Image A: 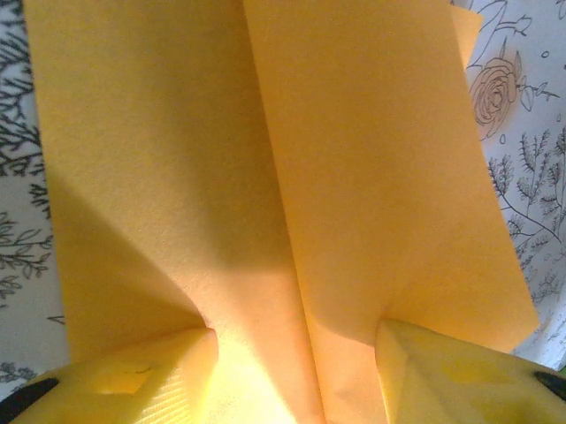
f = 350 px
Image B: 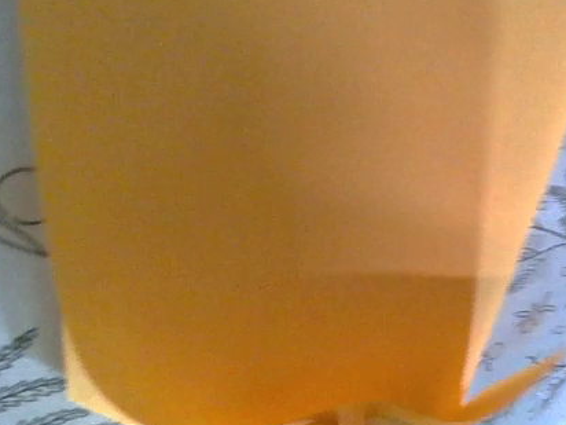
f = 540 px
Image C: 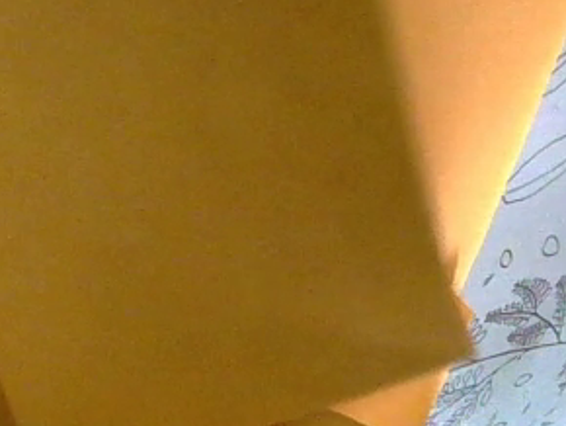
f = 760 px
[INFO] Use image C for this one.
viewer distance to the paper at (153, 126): 57 mm
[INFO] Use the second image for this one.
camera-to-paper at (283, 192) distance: 84 mm
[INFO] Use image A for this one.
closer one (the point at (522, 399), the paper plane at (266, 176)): The point at (522, 399)
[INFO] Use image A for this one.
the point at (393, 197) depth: 89 mm
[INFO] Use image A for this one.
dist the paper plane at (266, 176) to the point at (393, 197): 34 mm
